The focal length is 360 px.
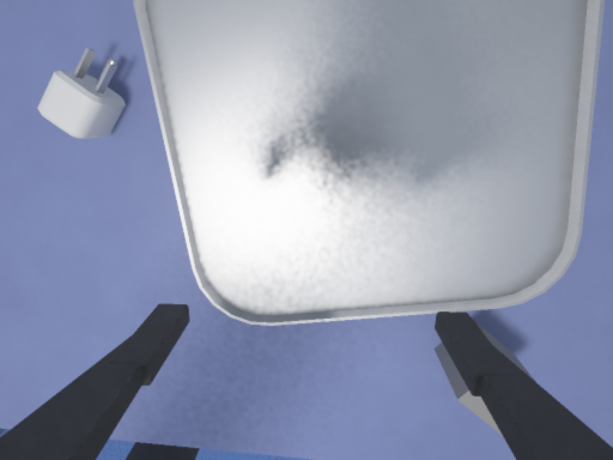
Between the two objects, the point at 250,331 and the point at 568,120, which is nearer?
the point at 568,120

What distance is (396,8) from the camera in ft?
0.633

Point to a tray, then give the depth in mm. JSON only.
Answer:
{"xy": [375, 150], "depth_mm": 214}

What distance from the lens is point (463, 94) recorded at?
20.3 cm

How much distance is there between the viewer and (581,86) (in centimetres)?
19.8

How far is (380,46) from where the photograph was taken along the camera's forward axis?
0.198 meters

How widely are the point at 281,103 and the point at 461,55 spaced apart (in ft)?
0.332

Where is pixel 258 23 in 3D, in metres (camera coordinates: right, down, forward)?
(-0.026, -0.112, 0.198)

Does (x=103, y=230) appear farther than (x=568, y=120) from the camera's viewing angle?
Yes

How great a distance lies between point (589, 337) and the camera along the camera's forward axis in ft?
0.802

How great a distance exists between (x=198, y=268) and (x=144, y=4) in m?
0.153

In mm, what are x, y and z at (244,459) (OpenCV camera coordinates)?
(-245, 911, 1449)

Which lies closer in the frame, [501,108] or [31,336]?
[501,108]

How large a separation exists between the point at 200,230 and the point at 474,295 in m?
0.183

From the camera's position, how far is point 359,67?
20.2 cm

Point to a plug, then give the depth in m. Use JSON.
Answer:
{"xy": [83, 100], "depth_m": 0.186}

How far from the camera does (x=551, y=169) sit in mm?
212

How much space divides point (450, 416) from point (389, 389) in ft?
0.166

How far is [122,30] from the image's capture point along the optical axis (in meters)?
0.206
